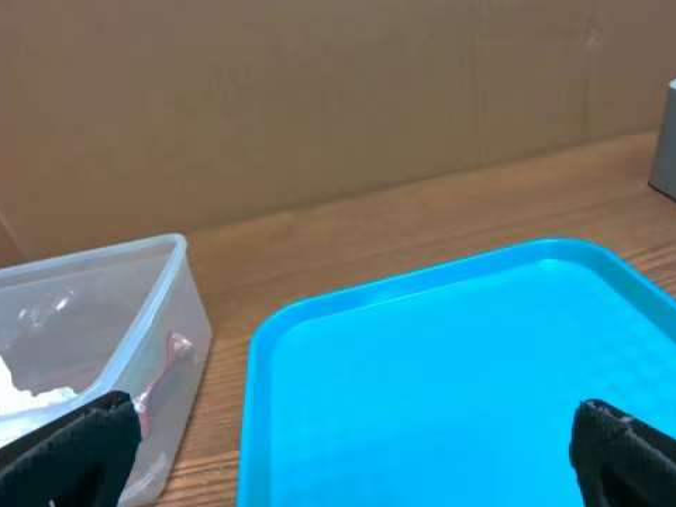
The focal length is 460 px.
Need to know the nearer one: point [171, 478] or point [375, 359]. point [171, 478]
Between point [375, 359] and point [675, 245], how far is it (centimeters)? ~27.6 cm
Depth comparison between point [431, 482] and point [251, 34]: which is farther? point [251, 34]
